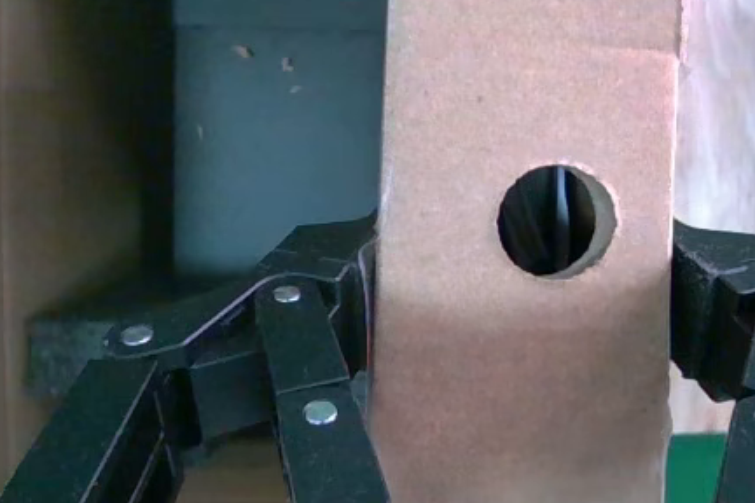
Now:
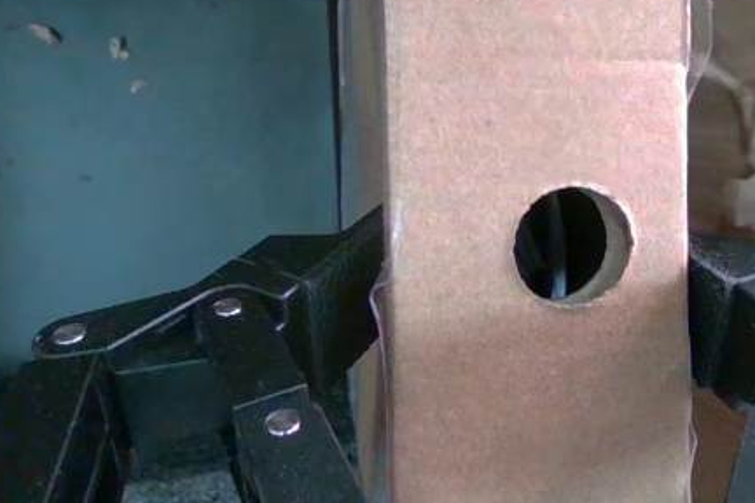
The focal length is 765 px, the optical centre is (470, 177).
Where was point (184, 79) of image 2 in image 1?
[327, 87]
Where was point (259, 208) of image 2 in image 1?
[368, 178]
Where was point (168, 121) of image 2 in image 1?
[314, 114]
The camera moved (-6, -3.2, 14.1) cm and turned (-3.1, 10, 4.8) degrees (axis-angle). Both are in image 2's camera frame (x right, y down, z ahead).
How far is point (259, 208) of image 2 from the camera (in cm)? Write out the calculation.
Same point in image 1: (368, 178)
Lens distortion: small
Without the rotation = (368, 178) rotated by (3.1, -10, -4.8) degrees = (226, 150)
Shift in y = 150 − 208 = -58 px
Pixels from centre = 150 − 177 = -27 px
Depth = (focal length × move down − pixels from centre × move ahead) ÷ shift = (765 × (-3.2) − (-27) × 14.1) ÷ (-58) = (-2448 − (-380.7)) ÷ (-58) = -2067.3 ÷ (-58) = 35.6 cm
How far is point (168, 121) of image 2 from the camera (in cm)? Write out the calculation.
Same point in image 1: (314, 114)
Lens distortion: small
Without the rotation = (314, 114) rotated by (3.1, -10, -4.8) degrees = (160, 87)
Shift in y = 87 − 121 = -34 px
Pixels from centre = 87 − 177 = -90 px
Depth = (focal length × move down − pixels from centre × move ahead) ÷ shift = (765 × (-3.2) − (-90) × 14.1) ÷ (-34) = (-2448 − (-1269)) ÷ (-34) = -1179 ÷ (-34) = 34.7 cm
